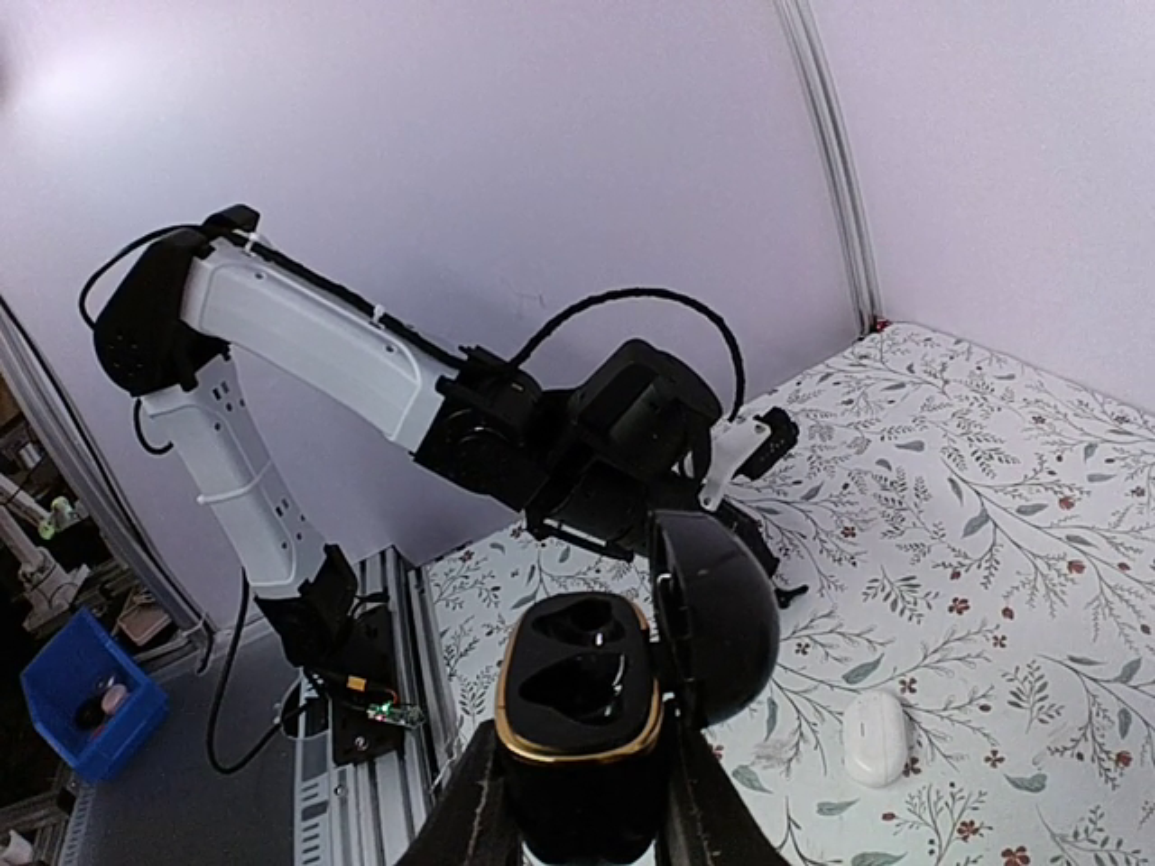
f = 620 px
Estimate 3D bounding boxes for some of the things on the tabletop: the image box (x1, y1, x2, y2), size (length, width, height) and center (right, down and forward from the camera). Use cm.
white computer mouse: [843, 691, 908, 788], [6.0, 3.8, 2.4], [18.4, 19.2, 31.7] cm

